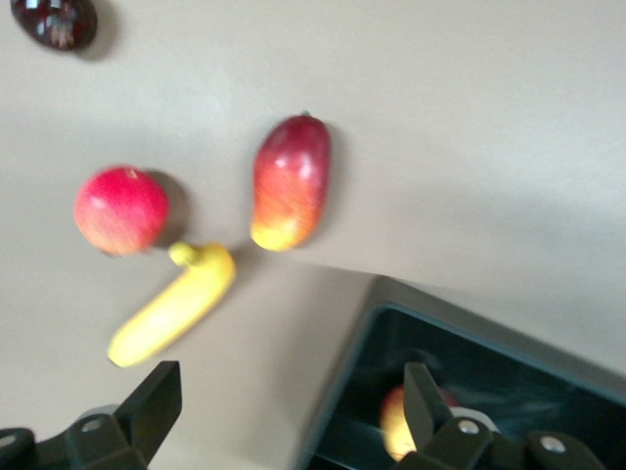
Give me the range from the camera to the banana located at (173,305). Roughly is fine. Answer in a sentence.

I'd estimate 365 millimetres.

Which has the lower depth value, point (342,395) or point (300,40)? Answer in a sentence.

Point (300,40) sits closer.

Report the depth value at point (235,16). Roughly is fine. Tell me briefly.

339 millimetres from the camera.

